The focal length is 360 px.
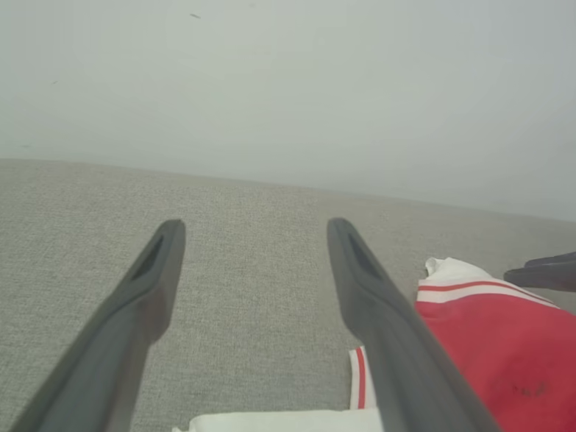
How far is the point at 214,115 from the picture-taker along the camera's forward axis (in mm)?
544

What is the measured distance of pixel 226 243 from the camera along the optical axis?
0.314 meters

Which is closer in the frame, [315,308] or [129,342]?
[129,342]

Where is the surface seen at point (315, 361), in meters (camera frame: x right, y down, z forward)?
(0.017, 0.092, 0.231)

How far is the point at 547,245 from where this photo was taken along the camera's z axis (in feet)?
1.345

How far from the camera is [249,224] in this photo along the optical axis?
34.7 cm

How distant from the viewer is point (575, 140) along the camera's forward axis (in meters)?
0.610

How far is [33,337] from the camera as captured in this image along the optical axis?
21.0 centimetres

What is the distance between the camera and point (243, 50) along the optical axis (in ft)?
1.638

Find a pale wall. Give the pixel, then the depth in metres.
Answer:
(272, 61), 0.510 metres

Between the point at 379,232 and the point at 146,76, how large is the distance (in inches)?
15.56

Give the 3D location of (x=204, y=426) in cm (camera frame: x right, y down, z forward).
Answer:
(-4.4, 11.0, 18.8)

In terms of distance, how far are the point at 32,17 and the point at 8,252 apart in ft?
1.248

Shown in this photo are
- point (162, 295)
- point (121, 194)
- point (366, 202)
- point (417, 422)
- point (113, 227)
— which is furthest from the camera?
point (366, 202)

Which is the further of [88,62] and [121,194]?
[88,62]

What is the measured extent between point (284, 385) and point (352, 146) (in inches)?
17.42

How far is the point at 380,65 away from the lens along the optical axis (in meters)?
0.524
